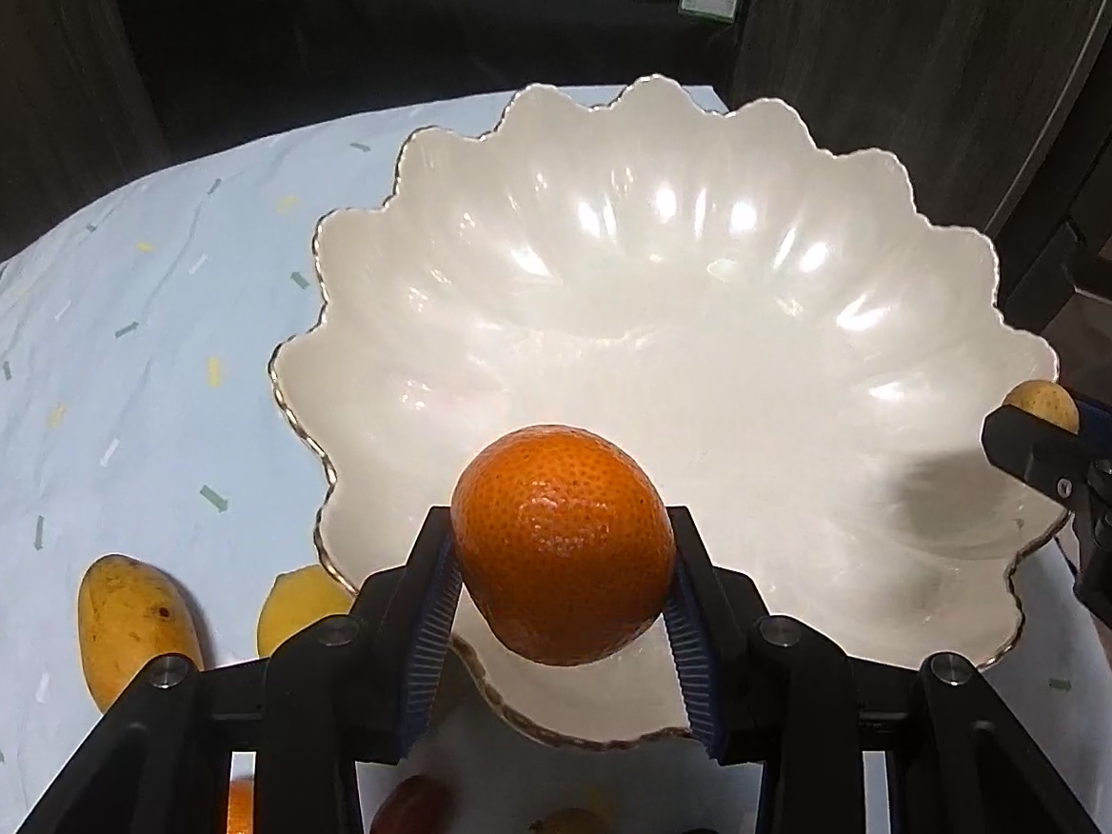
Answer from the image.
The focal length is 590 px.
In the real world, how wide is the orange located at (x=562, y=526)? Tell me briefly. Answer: About 3.6 cm, judging by the image.
